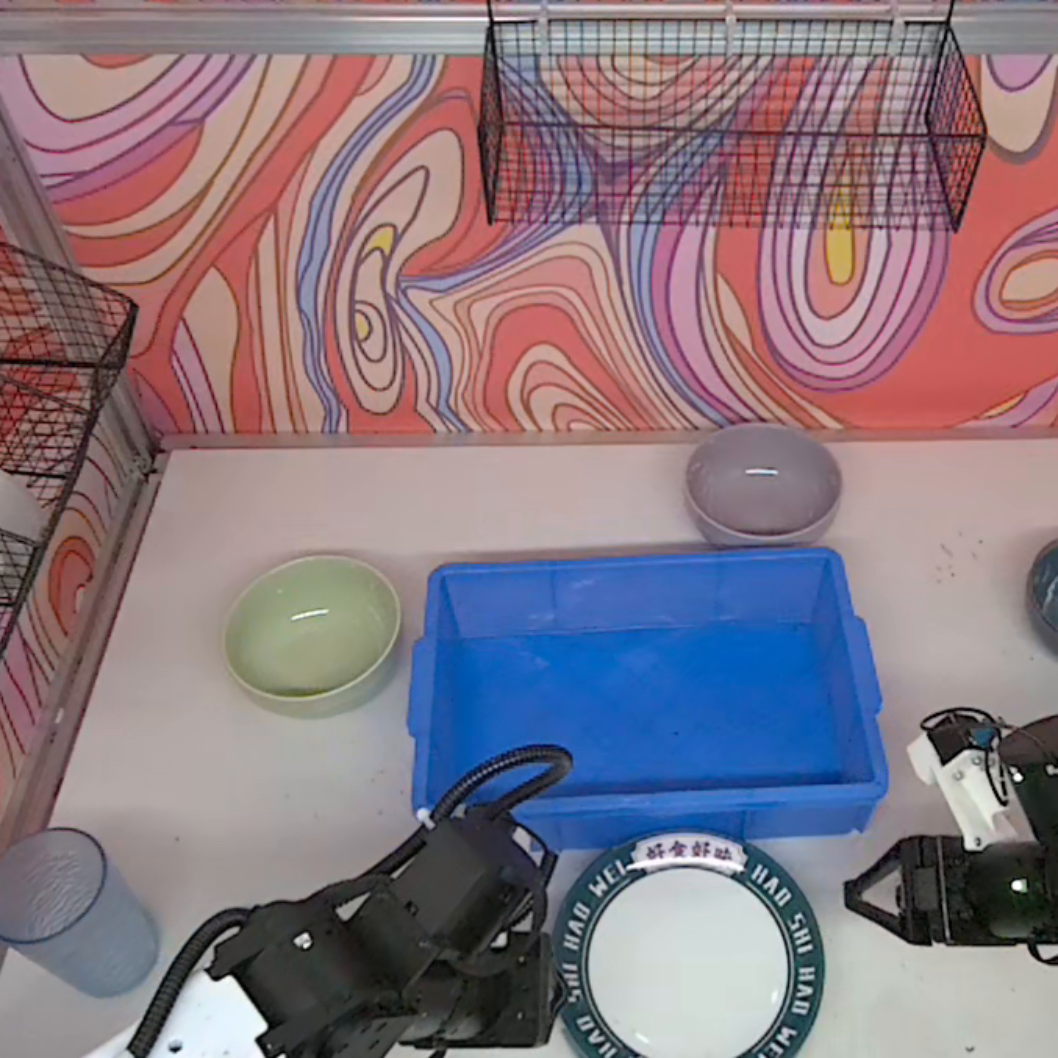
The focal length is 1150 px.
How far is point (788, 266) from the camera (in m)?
1.14
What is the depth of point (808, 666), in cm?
107.6
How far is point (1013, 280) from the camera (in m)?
1.15
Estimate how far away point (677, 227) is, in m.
1.11
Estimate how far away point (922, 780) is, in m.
0.78
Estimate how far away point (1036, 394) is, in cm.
126.2
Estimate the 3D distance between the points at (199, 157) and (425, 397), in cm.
32.9
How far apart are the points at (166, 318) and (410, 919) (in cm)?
79.0
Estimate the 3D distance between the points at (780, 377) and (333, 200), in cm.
49.0
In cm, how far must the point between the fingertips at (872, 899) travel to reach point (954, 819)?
10.8
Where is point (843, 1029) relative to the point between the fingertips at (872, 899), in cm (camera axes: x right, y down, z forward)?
-1.4, 10.8, 3.9
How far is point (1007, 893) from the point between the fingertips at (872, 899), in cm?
13.2
